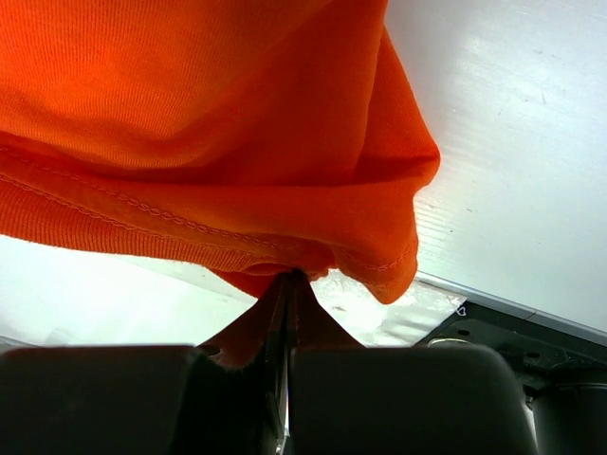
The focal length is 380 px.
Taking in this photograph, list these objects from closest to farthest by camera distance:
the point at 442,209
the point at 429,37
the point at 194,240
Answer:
the point at 429,37
the point at 194,240
the point at 442,209

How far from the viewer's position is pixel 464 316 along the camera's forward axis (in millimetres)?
212

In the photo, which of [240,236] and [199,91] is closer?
[199,91]

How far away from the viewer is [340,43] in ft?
0.321

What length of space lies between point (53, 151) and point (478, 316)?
212 mm

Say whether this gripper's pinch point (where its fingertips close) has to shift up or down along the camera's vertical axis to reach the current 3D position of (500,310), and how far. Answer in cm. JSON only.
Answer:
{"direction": "down", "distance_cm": 2.4}

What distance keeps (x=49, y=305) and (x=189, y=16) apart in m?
0.407

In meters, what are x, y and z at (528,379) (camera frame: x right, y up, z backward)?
(0.134, -0.090, -0.222)

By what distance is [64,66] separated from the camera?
0.102 meters

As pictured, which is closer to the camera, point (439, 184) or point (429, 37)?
point (429, 37)

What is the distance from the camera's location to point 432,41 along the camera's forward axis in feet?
0.332

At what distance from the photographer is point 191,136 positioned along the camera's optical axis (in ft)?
0.377

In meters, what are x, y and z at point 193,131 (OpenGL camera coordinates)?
(-0.034, 0.030, -0.114)

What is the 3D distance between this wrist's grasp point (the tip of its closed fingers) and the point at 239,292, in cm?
10.6

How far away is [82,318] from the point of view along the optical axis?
1.312 feet

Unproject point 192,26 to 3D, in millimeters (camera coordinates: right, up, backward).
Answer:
(-29, 52, -94)

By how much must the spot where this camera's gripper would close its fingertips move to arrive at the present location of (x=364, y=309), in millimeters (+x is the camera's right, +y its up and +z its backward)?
(40, -27, -72)

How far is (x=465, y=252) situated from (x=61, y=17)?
16.3 cm

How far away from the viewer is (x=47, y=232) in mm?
113

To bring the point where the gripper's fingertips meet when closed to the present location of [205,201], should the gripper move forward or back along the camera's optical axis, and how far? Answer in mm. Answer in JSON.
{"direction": "back", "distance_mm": 31}

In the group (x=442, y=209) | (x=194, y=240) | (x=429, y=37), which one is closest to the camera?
(x=429, y=37)

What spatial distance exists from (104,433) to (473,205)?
14.1 centimetres

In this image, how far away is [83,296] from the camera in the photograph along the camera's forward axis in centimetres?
33.9

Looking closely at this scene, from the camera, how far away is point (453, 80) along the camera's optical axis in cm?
10.8

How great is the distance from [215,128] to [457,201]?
0.092m

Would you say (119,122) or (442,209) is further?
(442,209)

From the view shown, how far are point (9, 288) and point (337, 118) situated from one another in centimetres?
42.3
